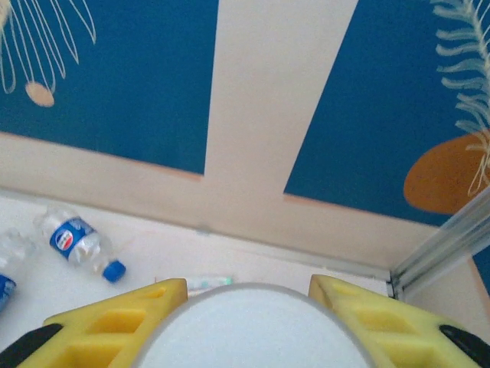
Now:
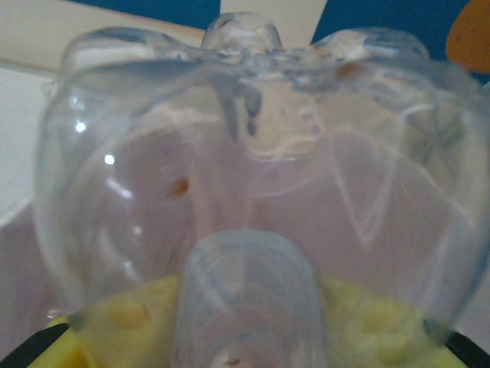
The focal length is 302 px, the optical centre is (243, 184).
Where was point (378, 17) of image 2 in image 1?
[343, 170]
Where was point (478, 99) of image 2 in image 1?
[443, 235]
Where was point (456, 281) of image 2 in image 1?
out of view
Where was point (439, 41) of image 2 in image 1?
[398, 189]
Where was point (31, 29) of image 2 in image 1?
[37, 166]
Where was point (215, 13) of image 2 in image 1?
[202, 162]
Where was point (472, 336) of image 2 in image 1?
out of view
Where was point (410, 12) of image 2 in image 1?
[369, 168]
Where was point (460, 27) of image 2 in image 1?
[413, 181]
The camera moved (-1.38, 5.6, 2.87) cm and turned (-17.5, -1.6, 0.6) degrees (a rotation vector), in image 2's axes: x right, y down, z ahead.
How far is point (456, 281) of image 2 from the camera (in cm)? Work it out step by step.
Same point in image 1: out of view, so can't triangulate
Estimated depth: about 38.7 cm
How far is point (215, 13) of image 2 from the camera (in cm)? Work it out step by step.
Same point in image 1: (202, 162)
Lens distortion: small
Corrected for the turn = (202, 162) rotated by (17.5, 1.6, -0.6) degrees = (207, 65)
Parallax in y = 65 - 13 = 52 px
Pixels from centre = 65 - 184 = -119 px
Depth = (focal length * move down - pixels from centre * move ahead) / parallax = (302 * 5.6 - (-119) * 2.87) / 52 = (1691.2 - (-341.53)) / 52 = 2032.73 / 52 = 39.1 cm
